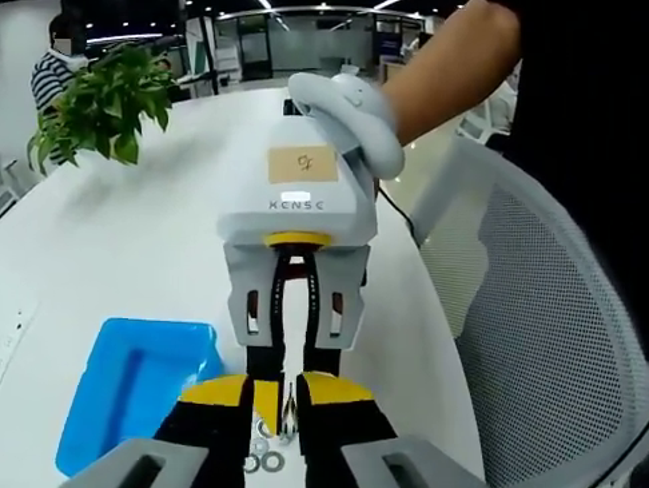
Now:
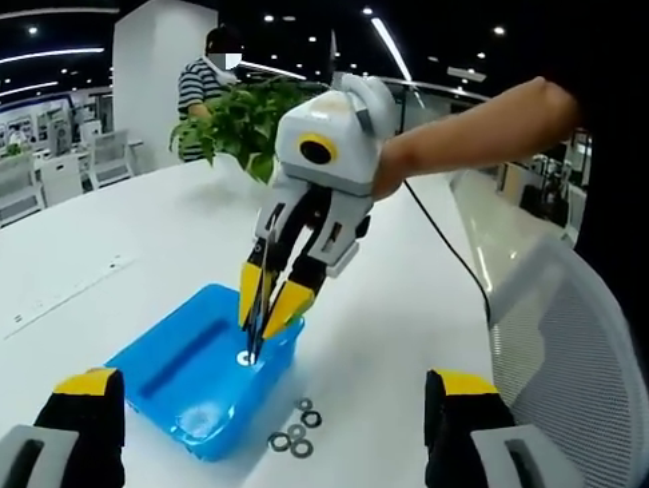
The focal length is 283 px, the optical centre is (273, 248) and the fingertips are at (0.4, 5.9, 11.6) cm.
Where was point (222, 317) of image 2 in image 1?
[133, 346]
